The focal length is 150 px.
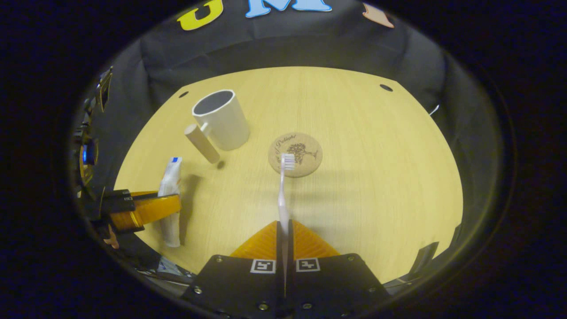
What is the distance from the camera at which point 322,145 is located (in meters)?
0.216

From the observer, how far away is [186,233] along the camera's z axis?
15.2 cm

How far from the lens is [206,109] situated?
0.186 metres

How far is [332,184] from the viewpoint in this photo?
18.0cm

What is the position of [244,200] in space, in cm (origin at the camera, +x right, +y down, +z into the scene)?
(-5.3, 5.6, 17.8)

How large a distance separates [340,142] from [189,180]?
0.862 ft

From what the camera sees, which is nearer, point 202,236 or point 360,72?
point 202,236

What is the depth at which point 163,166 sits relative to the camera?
0.228m

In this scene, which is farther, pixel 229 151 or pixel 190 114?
pixel 190 114

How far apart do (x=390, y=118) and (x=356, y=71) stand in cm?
39.2

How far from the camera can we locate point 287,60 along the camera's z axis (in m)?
0.463

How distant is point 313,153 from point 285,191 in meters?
0.075

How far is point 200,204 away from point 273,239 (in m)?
0.139

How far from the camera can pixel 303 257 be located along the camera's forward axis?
0.076m

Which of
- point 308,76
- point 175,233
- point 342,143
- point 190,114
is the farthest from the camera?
point 308,76

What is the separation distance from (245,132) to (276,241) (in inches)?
7.25

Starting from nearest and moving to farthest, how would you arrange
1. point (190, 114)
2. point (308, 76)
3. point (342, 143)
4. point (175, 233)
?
1. point (175, 233)
2. point (342, 143)
3. point (190, 114)
4. point (308, 76)

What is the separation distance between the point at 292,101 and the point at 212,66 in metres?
0.610

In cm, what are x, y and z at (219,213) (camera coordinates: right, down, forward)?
(-8.9, 7.7, 17.0)

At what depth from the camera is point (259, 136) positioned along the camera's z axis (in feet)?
0.776

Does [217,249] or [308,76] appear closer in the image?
[217,249]

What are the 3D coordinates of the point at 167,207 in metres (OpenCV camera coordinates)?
(-0.138, 0.059, 0.118)

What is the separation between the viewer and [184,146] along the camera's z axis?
0.252m
